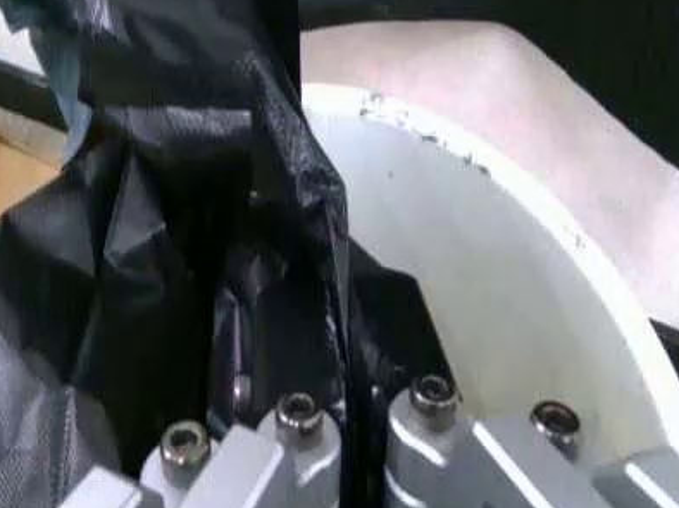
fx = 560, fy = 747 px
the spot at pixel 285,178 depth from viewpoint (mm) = 130
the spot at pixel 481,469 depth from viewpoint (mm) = 81
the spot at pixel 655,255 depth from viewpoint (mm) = 449
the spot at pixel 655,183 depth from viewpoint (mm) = 419
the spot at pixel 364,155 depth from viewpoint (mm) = 275
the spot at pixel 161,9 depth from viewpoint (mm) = 132
